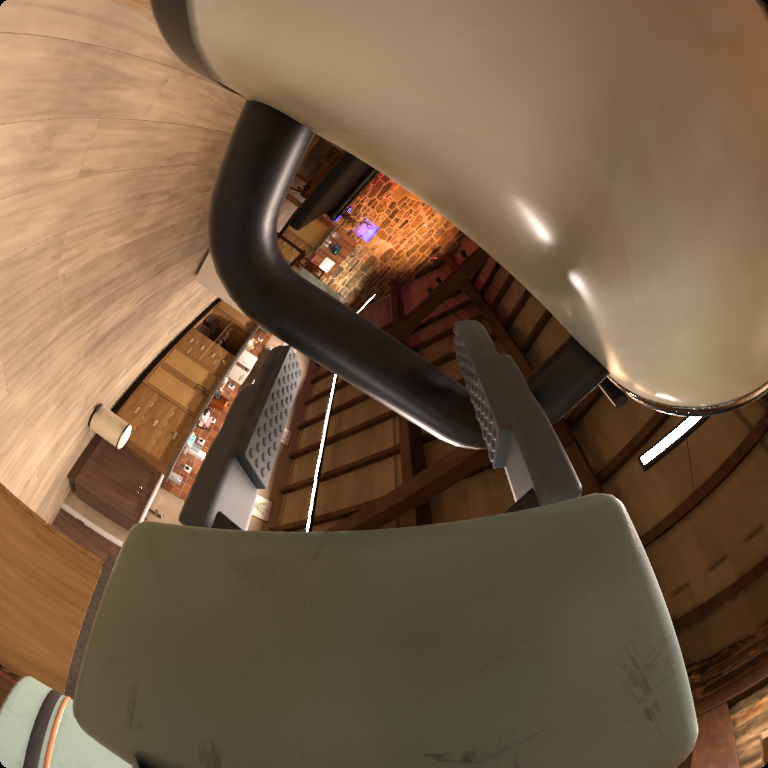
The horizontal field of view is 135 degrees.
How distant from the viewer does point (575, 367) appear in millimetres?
111

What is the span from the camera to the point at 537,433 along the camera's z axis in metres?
0.069

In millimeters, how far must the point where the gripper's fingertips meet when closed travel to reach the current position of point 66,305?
1786

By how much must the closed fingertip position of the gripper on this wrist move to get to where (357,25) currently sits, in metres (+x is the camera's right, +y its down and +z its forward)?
(0.000, -0.035, -0.107)

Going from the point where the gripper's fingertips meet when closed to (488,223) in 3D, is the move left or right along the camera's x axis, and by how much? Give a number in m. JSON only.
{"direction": "right", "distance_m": 0.028}

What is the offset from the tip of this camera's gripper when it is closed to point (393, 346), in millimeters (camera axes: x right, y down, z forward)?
(7, 4, -23)

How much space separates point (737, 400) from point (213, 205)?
0.594 ft

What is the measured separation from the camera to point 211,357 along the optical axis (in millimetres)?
3849

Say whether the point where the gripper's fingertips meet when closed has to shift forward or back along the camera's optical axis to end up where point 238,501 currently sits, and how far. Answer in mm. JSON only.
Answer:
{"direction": "back", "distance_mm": 57}

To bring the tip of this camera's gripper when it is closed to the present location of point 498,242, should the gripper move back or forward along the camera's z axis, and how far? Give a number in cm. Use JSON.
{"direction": "back", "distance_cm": 6.1}

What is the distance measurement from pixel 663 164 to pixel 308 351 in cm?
10.4

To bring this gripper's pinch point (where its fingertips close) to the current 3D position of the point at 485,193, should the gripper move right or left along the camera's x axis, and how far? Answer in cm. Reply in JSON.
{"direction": "right", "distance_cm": 2.4}

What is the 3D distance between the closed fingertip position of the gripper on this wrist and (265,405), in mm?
55

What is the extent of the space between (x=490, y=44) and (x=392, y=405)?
108 mm

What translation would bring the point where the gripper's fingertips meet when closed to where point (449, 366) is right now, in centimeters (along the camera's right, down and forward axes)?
(85.9, -21.1, 404.7)

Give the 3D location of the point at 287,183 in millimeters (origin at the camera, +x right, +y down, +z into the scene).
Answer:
(-28, -59, 80)

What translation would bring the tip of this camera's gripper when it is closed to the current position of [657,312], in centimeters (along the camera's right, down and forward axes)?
(6.7, 0.0, -7.8)

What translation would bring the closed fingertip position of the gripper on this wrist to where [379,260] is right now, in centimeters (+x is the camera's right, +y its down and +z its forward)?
(-9.7, -275.6, 680.7)

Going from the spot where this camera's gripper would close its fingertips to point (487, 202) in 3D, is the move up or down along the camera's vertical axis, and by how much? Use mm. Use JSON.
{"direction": "up", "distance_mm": 20}

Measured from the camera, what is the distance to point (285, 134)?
6.5 centimetres
